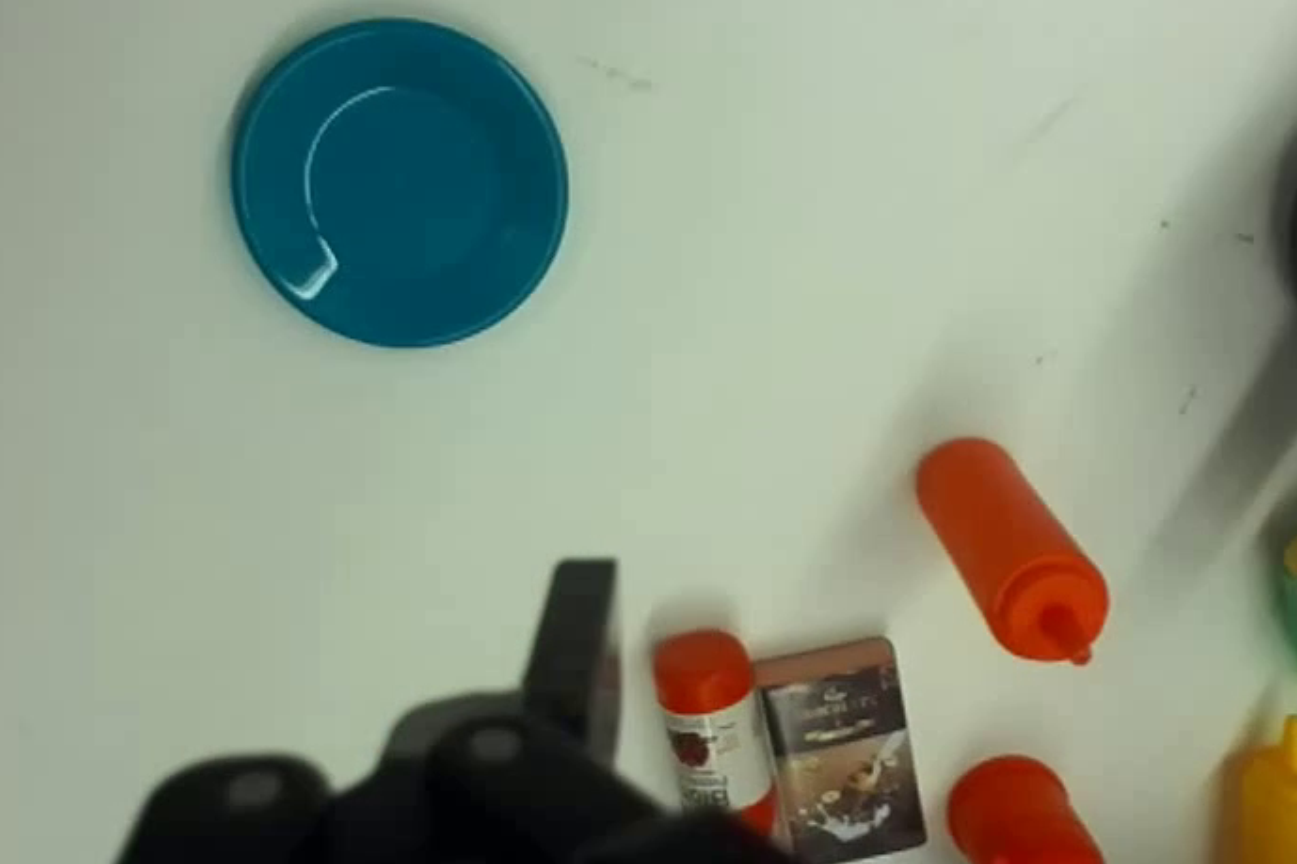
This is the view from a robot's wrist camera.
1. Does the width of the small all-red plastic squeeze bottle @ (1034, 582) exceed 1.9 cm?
Yes
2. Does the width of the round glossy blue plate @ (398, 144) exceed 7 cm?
Yes
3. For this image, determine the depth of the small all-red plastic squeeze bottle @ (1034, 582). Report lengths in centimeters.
Around 38.0 cm
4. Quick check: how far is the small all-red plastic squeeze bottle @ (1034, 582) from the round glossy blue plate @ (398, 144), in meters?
Around 0.226 m
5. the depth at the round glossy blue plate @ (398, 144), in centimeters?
Around 41.4 cm
